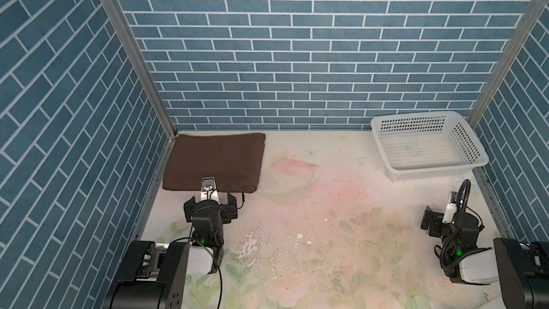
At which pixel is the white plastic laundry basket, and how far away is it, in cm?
(410, 145), 118.8 cm
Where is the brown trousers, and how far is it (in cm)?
(235, 162), 111.9 cm
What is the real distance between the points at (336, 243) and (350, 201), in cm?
16.4
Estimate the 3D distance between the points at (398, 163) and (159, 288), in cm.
88.3
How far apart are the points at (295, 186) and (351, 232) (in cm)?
24.6
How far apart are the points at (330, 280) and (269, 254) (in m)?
0.190
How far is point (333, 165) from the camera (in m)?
1.129
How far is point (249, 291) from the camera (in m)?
0.848
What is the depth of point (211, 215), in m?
0.724
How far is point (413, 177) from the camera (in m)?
1.045
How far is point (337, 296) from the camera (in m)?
0.839
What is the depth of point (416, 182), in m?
1.079
